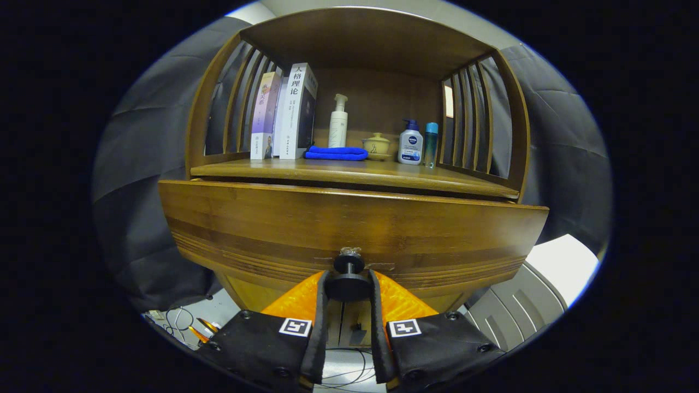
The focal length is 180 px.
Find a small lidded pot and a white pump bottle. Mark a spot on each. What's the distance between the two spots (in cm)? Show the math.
Small lidded pot: pixel (378, 145), depth: about 42.3 cm
White pump bottle: pixel (338, 121), depth: about 39.8 cm
Offset in the image plane: about 11.7 cm
Depth offset = 42.3 - 39.8 = 2.5 cm
Total distance = sqrt(offset in the image plane^2 + depth offset^2) = sqrt(11.7^2 + 2.5^2) = 12.0 cm
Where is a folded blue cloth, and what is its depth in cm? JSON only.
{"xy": [336, 153], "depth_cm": 36.7}
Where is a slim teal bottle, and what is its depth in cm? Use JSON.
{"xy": [431, 143], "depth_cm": 42.4}
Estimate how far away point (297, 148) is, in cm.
34.1
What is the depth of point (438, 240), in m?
0.146
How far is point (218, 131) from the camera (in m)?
0.244
